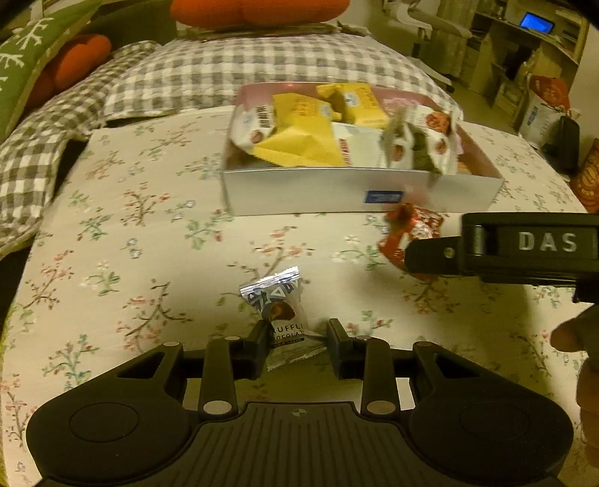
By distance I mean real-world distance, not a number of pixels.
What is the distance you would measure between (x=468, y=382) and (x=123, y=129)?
0.435m

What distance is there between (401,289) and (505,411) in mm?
146

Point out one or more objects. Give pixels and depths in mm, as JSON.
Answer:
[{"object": "shallow silver cardboard box", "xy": [359, 189], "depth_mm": 208}, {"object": "silver truffle chocolate packet", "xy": [279, 311], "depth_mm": 143}]

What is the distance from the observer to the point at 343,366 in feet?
0.325

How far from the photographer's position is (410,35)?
153.1 cm

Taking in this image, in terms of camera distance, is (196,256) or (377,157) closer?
(196,256)

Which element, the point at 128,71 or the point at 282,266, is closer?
the point at 282,266

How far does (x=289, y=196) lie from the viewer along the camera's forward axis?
0.687 ft

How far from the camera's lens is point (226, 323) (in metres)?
0.169

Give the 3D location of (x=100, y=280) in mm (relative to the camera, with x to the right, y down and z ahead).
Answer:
(-156, 16, 177)

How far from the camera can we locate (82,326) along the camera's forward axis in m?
0.153

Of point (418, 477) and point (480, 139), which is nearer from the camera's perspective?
point (418, 477)

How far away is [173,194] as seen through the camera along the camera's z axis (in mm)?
234

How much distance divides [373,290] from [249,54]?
372 millimetres

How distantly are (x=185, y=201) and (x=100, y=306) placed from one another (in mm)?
116

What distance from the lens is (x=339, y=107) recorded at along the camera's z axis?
27.5 centimetres

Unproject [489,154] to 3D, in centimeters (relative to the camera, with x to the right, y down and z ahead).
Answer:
(28.2, -15.5, 32.5)

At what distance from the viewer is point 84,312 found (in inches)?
6.27
